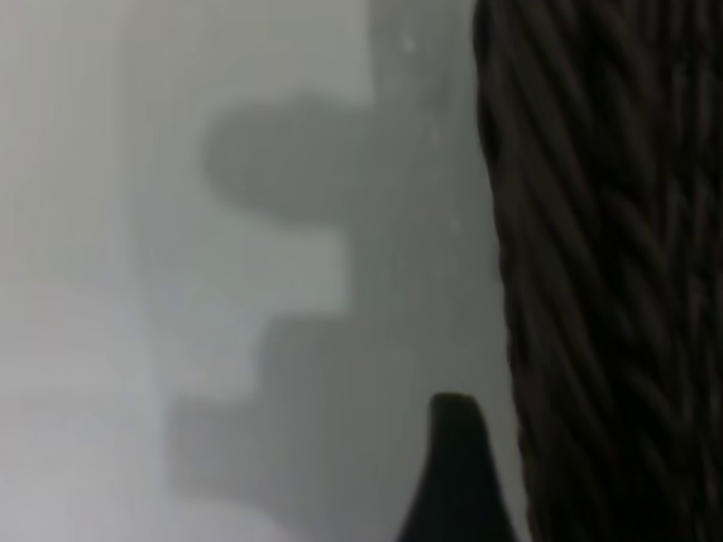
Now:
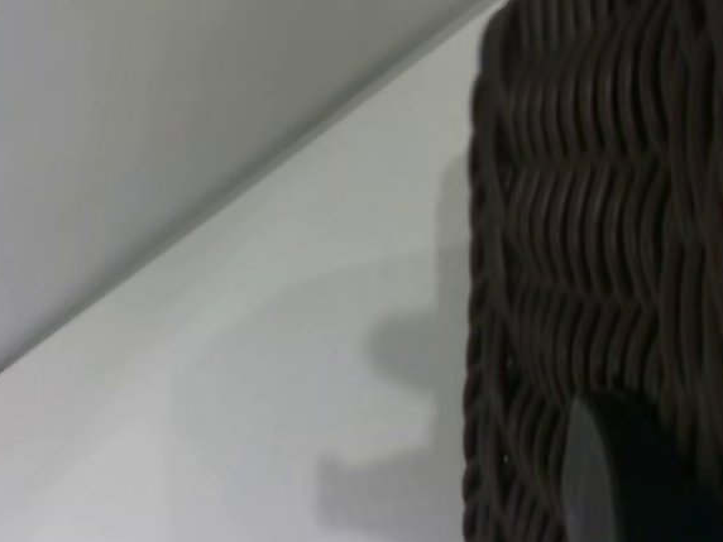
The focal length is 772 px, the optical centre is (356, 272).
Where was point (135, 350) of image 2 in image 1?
out of view
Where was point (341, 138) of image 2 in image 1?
out of view
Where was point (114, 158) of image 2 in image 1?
out of view
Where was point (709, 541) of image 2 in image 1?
on the gripper
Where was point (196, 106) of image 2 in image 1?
out of view
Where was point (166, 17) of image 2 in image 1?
out of view
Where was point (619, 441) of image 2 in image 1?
on the gripper
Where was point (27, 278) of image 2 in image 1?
out of view
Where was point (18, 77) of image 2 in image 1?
out of view
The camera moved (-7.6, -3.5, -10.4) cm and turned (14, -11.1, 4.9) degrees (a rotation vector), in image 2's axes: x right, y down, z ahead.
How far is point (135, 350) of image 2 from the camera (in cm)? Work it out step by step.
Same point in image 1: out of view, so can't triangulate
Estimated depth ≈ 36.6 cm
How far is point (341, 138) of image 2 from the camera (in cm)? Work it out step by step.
Same point in image 1: out of view, so can't triangulate
Estimated depth ≈ 36.6 cm
